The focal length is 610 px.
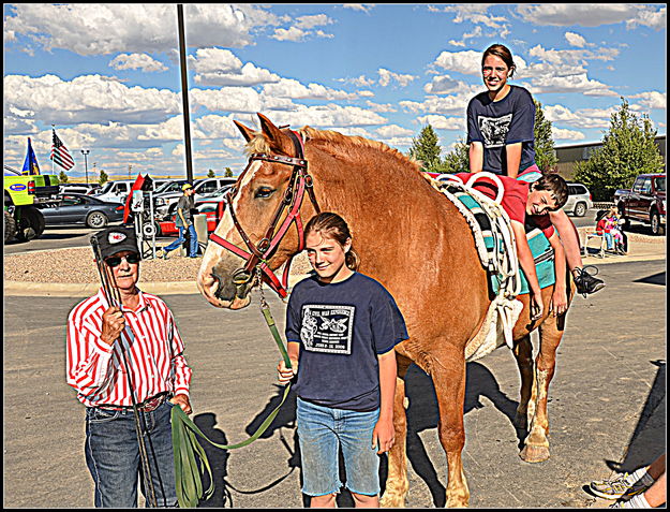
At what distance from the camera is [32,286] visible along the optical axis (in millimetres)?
13281

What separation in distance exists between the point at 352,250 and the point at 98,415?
156 cm

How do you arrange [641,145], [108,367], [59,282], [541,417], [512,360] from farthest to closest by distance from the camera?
[641,145] > [59,282] > [512,360] > [541,417] > [108,367]

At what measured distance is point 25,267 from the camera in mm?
15891

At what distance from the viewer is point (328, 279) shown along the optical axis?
316 cm

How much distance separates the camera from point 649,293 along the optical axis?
1182 centimetres

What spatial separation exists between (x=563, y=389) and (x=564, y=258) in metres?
2.17

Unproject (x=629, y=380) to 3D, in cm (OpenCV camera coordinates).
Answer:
(322, 136, 671)

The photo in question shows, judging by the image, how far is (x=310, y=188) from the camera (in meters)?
3.35

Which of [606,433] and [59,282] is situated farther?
[59,282]

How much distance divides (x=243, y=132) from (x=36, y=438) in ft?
12.1

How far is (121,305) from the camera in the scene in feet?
10.3

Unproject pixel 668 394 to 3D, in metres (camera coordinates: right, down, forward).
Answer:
(1.99, 0.83, 3.67)

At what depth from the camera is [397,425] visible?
4.27m

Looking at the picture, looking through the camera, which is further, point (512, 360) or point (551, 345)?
point (512, 360)

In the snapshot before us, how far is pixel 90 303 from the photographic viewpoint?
3.05 meters

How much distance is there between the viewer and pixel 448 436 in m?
3.85

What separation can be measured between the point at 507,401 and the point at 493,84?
125 inches

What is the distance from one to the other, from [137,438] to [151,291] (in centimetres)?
989

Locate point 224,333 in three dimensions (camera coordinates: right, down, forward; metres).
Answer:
(-1.67, 1.17, 9.31)

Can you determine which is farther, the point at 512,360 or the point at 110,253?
the point at 512,360

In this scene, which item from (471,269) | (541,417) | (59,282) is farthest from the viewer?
(59,282)

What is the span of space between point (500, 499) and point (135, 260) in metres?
2.92
